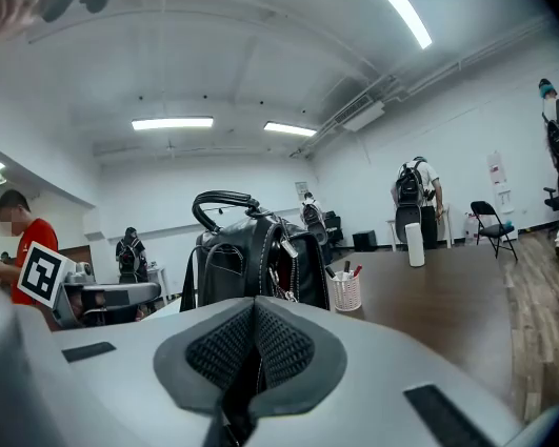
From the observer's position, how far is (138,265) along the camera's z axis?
184.2 cm

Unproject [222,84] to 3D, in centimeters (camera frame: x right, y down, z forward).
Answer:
(-88.3, -233.7, 201.7)

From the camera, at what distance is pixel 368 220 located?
3.81 m

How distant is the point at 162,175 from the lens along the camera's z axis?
291.9 centimetres

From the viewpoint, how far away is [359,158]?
3.72m

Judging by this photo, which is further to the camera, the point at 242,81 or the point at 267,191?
the point at 267,191

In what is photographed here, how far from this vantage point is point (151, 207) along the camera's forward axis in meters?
2.74

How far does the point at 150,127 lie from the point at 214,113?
4.293 feet

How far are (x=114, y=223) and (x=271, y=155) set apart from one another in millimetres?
4360

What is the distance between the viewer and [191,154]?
3.24m

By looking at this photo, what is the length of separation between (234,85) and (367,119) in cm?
291.1

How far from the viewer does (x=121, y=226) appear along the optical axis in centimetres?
238.9

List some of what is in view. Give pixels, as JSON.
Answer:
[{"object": "backpack", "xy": [250, 258]}]

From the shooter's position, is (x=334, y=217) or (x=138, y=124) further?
(x=334, y=217)

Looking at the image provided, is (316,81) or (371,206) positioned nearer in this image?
(316,81)

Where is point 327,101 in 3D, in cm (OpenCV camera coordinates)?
(117.2, -273.7, 303.8)

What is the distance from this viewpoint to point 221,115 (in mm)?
2657

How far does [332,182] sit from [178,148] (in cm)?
418.5
